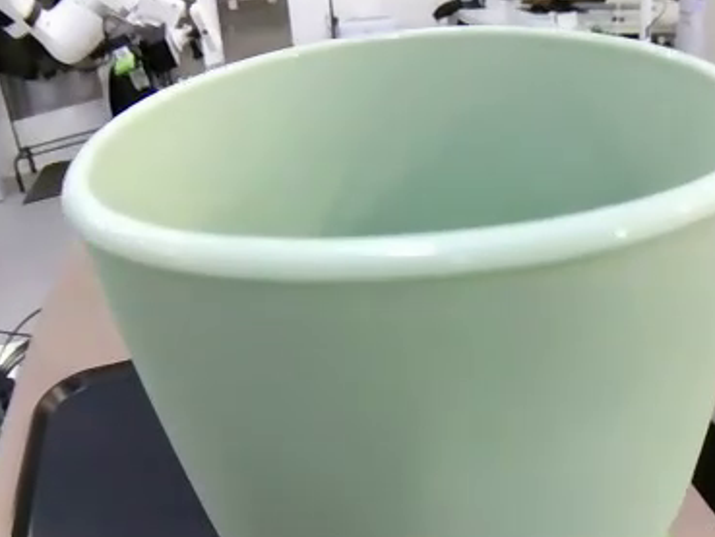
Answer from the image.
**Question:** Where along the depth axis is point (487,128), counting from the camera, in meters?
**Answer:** 0.113 m

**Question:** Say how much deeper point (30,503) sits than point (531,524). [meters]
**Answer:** 0.480 m

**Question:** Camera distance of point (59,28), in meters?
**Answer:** 0.978 m

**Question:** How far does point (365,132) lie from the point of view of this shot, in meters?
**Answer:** 0.116 m

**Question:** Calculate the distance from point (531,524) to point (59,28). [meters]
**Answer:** 1.108 m

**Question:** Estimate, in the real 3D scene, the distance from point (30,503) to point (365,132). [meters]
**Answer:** 0.566 m

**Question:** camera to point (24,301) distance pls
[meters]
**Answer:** 2.745 m

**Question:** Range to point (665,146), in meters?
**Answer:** 0.091 m

